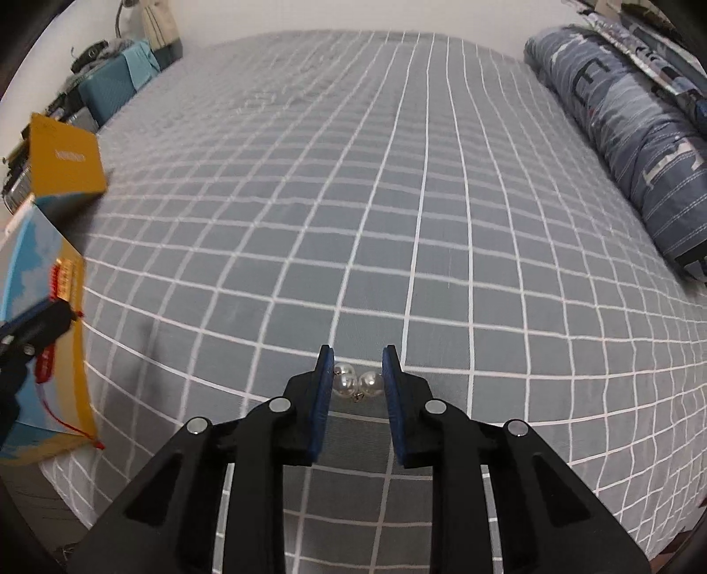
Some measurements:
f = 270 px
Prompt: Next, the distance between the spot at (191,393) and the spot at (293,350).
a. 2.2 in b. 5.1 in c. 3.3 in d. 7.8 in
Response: c

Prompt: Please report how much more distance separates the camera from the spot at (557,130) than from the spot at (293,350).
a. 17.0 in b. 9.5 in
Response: b

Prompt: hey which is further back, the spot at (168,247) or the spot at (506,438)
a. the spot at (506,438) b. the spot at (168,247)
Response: b

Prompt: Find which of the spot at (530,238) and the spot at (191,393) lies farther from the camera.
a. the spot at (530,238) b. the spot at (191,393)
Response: a

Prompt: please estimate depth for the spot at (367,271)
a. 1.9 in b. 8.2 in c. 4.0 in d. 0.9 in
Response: b

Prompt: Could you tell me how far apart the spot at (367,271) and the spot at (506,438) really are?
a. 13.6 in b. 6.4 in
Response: b

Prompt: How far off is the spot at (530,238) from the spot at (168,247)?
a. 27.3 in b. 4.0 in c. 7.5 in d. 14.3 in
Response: d

